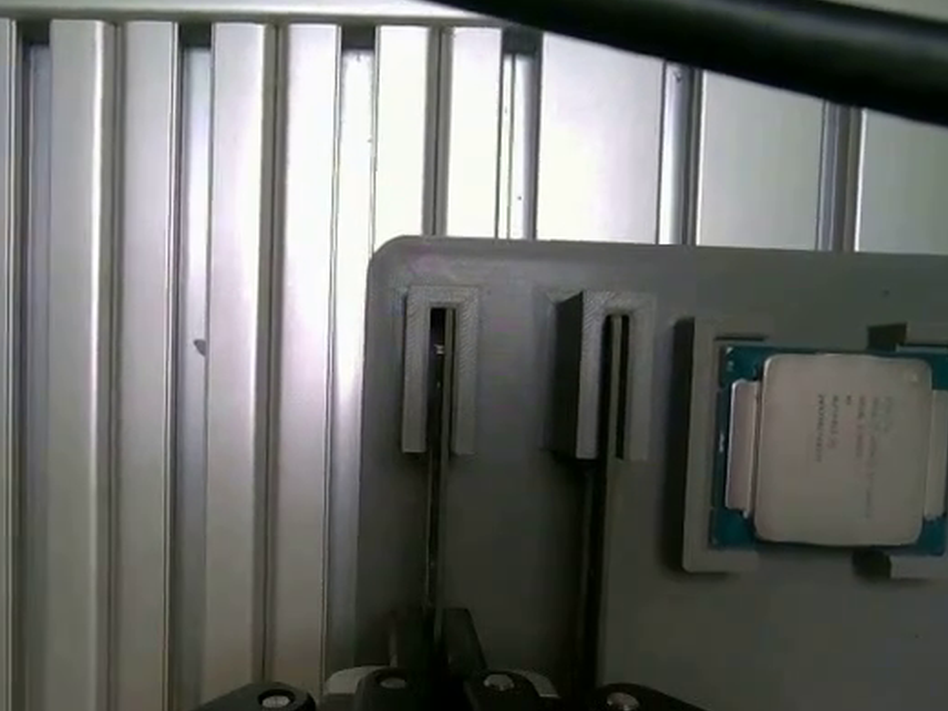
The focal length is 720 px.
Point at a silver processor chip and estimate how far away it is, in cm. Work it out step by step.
Location: (843, 445)
Edges: (836, 546), (849, 355)
Size in the image = sqrt((849 - 836)^2 + (546 - 355)^2) = 191 px
Real size ≈ 4.2 cm
Distance from the camera = focal length * real size / size in the image = 720 * 4.2 / 191 = 15.8 cm
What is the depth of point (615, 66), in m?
0.176
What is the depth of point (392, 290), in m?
0.169
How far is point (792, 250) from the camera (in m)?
0.168
